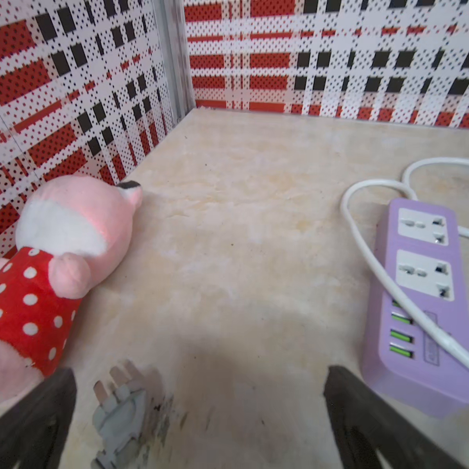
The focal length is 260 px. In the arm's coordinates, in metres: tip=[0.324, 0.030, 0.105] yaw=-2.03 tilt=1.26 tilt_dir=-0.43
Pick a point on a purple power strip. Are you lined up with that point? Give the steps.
Purple power strip: pixel (409, 370)
Going straight down, the gripper lands at: (214, 438)
Error right in the picture ≈ 0.120 m
Error up in the picture ≈ 0.025 m
Picture right, in the arm's axes = (cos(yaw), sin(yaw)) = (cos(-2.03), sin(-2.03)) = (-0.443, -0.896)
Picture up, in the arm's axes = (-sin(yaw), cos(yaw)) = (0.896, -0.443)
Move = error right · picture right + error up · picture up = 0.120 · (-0.443, -0.896) + 0.025 · (0.896, -0.443) = (-0.031, -0.119) m
Target = tip + move = (0.324, 0.030) + (-0.031, -0.119) = (0.293, -0.089) m
Length of the move = √((-0.031)² + (-0.119)²) = 0.123 m
Lined up (within 0.02 m)? 0.123 ≥ 0.02, so no
